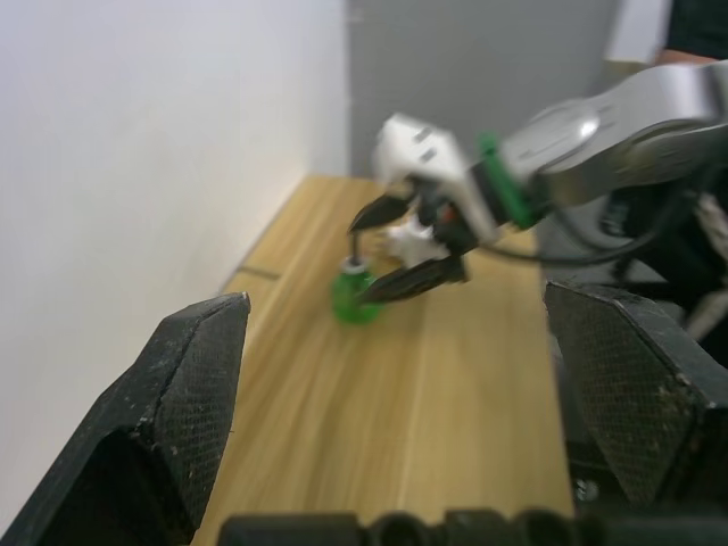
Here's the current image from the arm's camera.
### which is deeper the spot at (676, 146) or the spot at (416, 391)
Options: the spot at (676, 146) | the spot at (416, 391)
the spot at (416, 391)

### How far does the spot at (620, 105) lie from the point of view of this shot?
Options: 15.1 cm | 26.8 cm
26.8 cm

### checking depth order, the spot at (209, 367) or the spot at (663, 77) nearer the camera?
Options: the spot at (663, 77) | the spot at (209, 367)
the spot at (209, 367)

